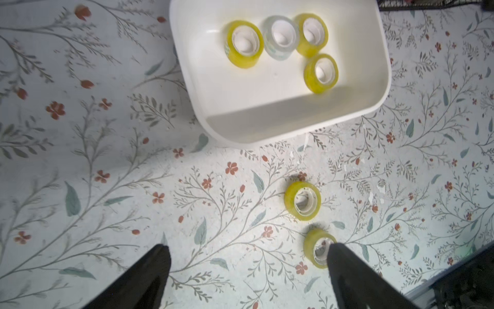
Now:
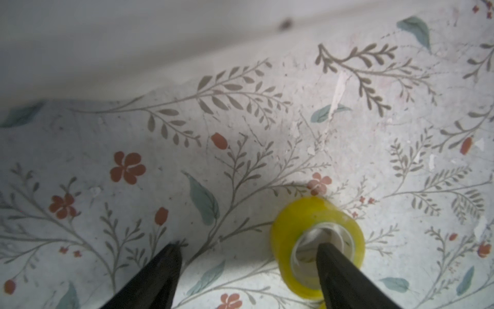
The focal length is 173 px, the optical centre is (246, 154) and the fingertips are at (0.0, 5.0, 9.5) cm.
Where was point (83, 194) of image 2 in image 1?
[214, 178]
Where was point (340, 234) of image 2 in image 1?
[311, 194]
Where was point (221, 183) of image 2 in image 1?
[265, 175]
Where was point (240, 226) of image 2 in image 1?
[272, 194]
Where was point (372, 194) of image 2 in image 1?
[323, 181]
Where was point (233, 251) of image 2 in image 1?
[269, 205]
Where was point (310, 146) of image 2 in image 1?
[297, 160]
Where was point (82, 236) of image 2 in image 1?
[212, 196]
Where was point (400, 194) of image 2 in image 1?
[334, 181]
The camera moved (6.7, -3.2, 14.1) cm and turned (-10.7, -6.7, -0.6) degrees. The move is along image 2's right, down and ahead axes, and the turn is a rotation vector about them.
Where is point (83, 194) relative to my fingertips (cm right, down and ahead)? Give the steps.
Same point in image 1: (214, 178)
Lens distortion: small
With the camera's turn undone = (214, 178) rotated by (10.7, 6.7, 0.6) degrees = (235, 145)
Parallax in x = 235 − 83 = 152 px
Pixels from centre = 235 − 246 = -11 px
Depth = (focal length × move right − pixels from centre × move ahead) ÷ parallax = (173 × 6.7 − (-11) × 14.1) ÷ 152 = (1159.1 − (-155.1)) ÷ 152 = 1314.2 ÷ 152 = 8.6 cm
Right of the camera = (x − centre x) × depth ÷ focal length = (83 − 246) × 8.6 ÷ 173 = -8.1 cm
Down from the camera = (y − centre y) × depth ÷ focal length = (194 − 154) × 8.6 ÷ 173 = 2.0 cm
Offset = (right, down, depth) − fingertips = (-8.1, 2.0, 8.6) − (0.0, 5.0, 9.5) = (-8.1, -3.0, -0.9) cm
If I closed now, would that point be between the fingertips? no
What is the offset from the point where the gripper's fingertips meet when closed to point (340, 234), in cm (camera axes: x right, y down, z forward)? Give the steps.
Same point in image 1: (311, 194)
Lens distortion: small
With the camera's turn undone = (311, 194) rotated by (10.7, 6.7, 0.6) degrees = (333, 163)
Parallax in y = 163 − 234 = -71 px
Pixels from centre = 163 − 154 = 9 px
Depth = (focal length × move down − pixels from centre × move ahead) ÷ parallax = (173 × (-3.2) − 9 × 14.1) ÷ (-71) = (-553.6 − 126.9) ÷ (-71) = -680.5 ÷ (-71) = 9.6 cm
Right of the camera ≈ 5.2 cm
Down from the camera ≈ 4.2 cm
Offset = (right, down, depth) − fingertips = (5.2, 4.2, 9.6) − (0.0, 5.0, 9.5) = (5.2, -0.8, 0.1) cm
If I closed now, would that point be between the fingertips? no
